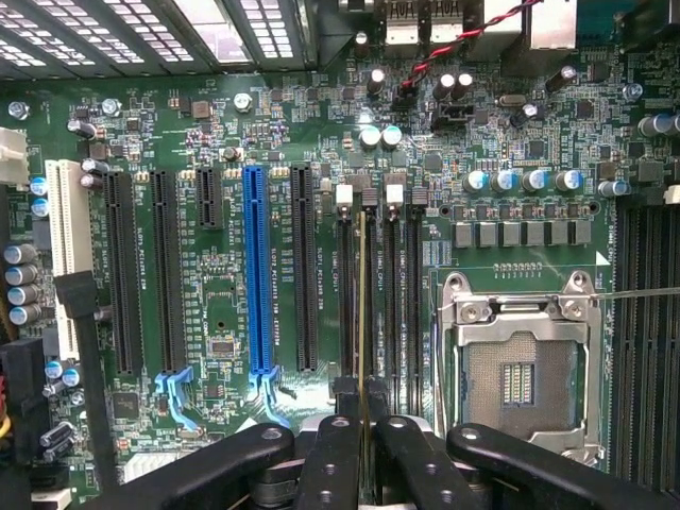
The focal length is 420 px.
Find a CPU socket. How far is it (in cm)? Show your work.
Pixel: (517, 372)
Opposite edges: (437, 368), (601, 367)
Size in pixels = sqrt((601 - 437)^2 + (368 - 367)^2) = 164 px
Actual size: about 7.5 cm
Distance from the camera = focal length * actual size / size in pixels = 420 * 7.5 / 164 = 19.2 cm
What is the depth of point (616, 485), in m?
0.08
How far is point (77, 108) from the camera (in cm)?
18.4
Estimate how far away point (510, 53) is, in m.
0.17
